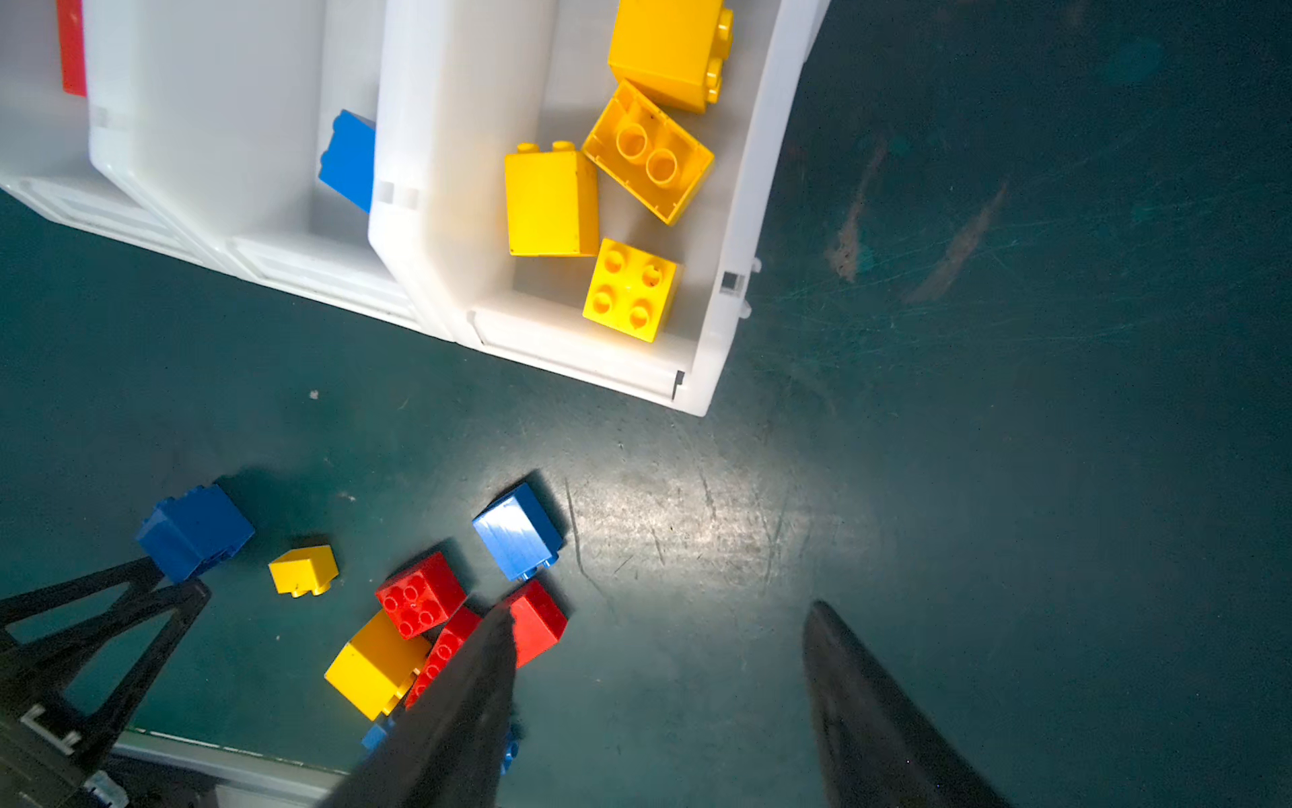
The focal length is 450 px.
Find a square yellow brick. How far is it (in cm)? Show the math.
Pixel: (374, 668)
Opposite edges: (348, 642), (409, 688)
Span in the image = √((409 − 348)² + (688 − 642)²) = 76 px
Real span ≈ 4.2 cm
Distance = focal length × real span / span in the image = 450 × 4.2 / 76 = 24.9 cm
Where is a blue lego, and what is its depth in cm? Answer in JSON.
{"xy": [195, 531], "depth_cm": 26.7}
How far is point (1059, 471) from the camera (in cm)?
20.8
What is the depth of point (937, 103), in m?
0.190
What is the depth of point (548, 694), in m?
0.280
